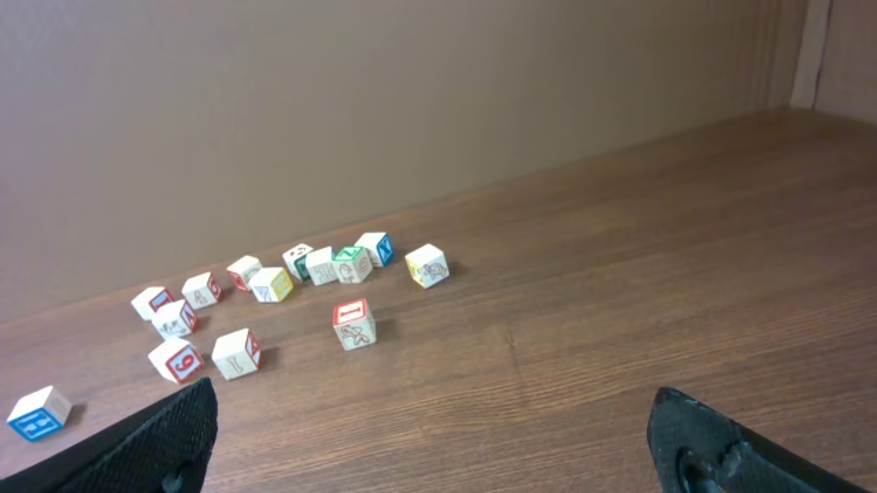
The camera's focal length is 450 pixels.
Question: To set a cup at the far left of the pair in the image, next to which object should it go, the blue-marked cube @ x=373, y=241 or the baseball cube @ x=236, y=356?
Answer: the baseball cube

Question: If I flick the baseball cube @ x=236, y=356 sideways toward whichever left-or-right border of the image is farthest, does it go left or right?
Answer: right

